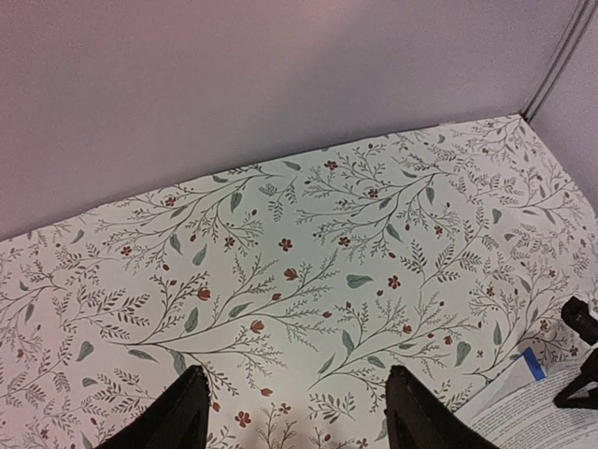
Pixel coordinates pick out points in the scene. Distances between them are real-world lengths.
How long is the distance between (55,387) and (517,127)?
91.6 cm

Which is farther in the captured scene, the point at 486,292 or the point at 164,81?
the point at 486,292

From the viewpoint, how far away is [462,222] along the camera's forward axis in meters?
0.42

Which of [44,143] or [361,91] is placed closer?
[44,143]

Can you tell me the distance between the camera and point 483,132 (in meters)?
0.53

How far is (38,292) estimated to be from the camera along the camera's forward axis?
13.44 inches

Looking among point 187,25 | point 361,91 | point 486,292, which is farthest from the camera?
point 361,91

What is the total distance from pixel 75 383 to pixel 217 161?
360 millimetres

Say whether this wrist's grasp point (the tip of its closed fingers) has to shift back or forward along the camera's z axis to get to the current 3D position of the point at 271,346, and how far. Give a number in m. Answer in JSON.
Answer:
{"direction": "forward", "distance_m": 0.239}

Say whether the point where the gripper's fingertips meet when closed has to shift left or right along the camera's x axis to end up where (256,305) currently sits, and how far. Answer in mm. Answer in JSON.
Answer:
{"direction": "left", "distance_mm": 46}

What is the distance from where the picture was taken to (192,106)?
0.36 meters

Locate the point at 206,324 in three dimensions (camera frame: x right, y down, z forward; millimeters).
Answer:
(-103, 119, 340)

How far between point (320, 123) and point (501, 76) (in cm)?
38.1

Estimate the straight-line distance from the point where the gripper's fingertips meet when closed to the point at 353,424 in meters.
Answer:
0.26

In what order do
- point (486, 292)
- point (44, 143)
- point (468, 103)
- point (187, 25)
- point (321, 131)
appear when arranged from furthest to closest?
1. point (468, 103)
2. point (321, 131)
3. point (486, 292)
4. point (44, 143)
5. point (187, 25)

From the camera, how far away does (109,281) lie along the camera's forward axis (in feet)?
1.18

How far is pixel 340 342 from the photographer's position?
33.5 centimetres

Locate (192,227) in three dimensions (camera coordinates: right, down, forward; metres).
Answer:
(-0.137, 0.011, 0.405)

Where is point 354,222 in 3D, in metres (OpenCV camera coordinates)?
(0.077, 0.003, 0.418)

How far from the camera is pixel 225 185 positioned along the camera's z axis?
0.44 m

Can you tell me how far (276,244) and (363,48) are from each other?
276mm

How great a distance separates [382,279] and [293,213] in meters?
0.14

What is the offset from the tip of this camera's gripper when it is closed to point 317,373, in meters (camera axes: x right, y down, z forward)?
(0.022, 0.114, 0.224)

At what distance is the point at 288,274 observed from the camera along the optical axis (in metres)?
0.38

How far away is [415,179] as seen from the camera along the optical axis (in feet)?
1.51

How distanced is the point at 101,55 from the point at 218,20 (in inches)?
5.00

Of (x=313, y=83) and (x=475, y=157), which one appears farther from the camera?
(x=475, y=157)
